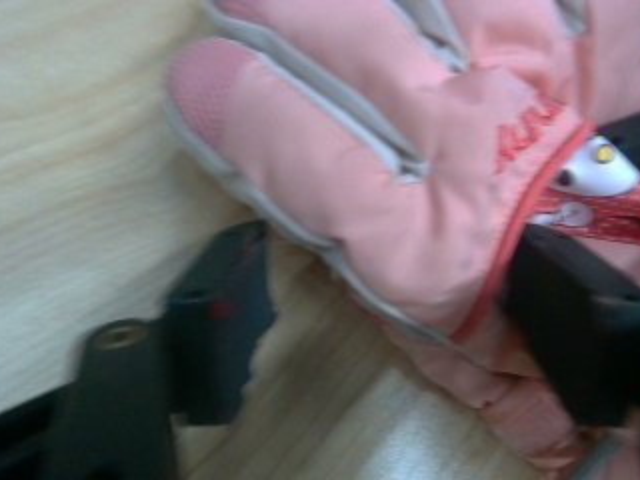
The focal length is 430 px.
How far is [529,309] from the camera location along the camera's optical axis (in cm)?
7.8

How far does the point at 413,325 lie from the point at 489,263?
0.020m

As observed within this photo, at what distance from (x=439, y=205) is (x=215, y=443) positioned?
79 millimetres

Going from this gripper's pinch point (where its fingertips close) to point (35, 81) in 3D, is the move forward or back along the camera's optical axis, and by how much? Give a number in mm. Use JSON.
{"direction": "forward", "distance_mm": 19}

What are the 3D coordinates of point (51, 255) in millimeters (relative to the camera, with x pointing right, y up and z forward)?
(-69, -4, 115)

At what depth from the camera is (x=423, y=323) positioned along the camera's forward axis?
0.083 m

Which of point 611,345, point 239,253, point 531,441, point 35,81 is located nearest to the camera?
point 611,345

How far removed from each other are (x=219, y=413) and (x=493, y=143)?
7.0cm

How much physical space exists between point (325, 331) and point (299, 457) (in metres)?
0.032

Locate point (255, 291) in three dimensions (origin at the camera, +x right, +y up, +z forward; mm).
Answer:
(-12, -10, 85)

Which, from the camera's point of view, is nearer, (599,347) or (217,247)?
(599,347)

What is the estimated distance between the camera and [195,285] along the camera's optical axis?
0.073 metres

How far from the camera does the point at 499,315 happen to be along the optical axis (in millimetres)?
87

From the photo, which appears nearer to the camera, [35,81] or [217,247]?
[217,247]

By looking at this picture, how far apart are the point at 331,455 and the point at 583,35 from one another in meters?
0.122

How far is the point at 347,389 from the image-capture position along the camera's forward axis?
117mm

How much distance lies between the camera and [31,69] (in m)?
0.131

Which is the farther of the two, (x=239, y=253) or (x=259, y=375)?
(x=259, y=375)

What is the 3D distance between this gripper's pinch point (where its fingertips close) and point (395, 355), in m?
0.029

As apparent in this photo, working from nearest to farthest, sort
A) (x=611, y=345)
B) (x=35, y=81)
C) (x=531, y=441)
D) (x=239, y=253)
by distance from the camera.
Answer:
(x=611, y=345)
(x=239, y=253)
(x=531, y=441)
(x=35, y=81)

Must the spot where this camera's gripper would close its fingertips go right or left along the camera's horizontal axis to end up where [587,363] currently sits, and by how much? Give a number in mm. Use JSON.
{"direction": "right", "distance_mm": 22}

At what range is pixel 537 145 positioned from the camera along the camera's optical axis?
8.6 cm

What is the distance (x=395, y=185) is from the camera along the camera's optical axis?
79 millimetres

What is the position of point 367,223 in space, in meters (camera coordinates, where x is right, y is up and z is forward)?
(0.009, 0.003, 0.079)

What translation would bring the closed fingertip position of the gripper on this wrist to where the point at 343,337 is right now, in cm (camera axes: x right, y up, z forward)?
(-1.1, -2.1, 1.0)

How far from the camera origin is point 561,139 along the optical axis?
3.39 inches

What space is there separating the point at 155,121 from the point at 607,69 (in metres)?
0.125
